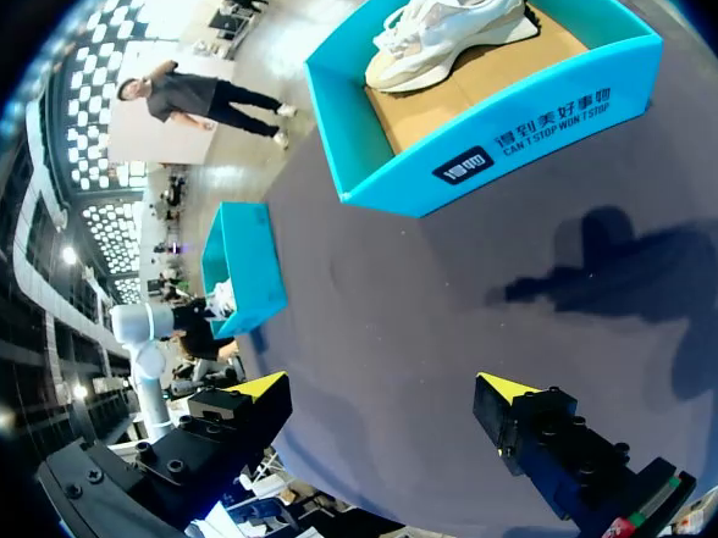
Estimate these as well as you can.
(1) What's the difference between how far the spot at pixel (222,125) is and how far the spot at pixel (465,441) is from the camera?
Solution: 3.801 meters
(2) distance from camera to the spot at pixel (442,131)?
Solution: 0.170 meters
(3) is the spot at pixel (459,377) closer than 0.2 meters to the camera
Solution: Nope
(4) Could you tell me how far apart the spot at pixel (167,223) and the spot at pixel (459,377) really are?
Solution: 8.499 meters
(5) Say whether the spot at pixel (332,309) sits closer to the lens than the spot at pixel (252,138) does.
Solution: Yep
